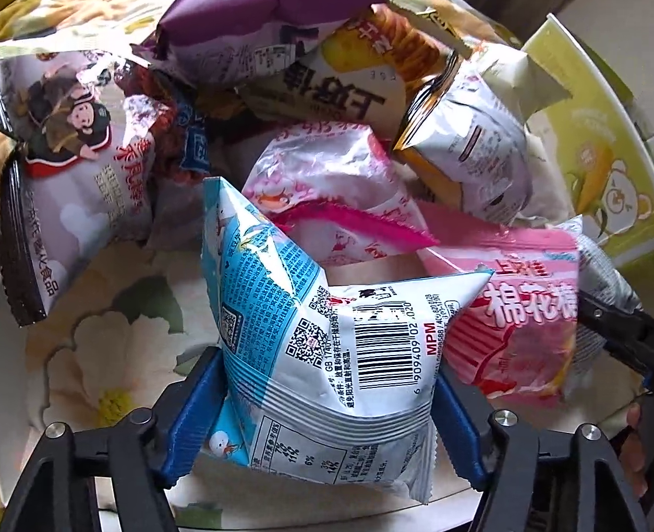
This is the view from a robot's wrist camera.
Query: Does the barcode near (319, 347) or the floral cloth near (63, 368) sit farther from the camera? Answer in a sentence.
Result: The farther one is the floral cloth.
Query: Does the pink striped marshmallow bag near (518, 327) or the spot at pixel (425, 375) sit farther from the camera? Answer in a sentence.
Result: The farther one is the pink striped marshmallow bag near (518, 327).
Query: Does the spot at pixel (410, 475) or the spot at pixel (333, 327) sit farther from the camera? Answer in a sentence.
Result: The farther one is the spot at pixel (410, 475).
Query: Does the spot at pixel (96, 331) or the spot at pixel (412, 416) sit farther from the camera? Answer in a sentence.
Result: The farther one is the spot at pixel (96, 331).
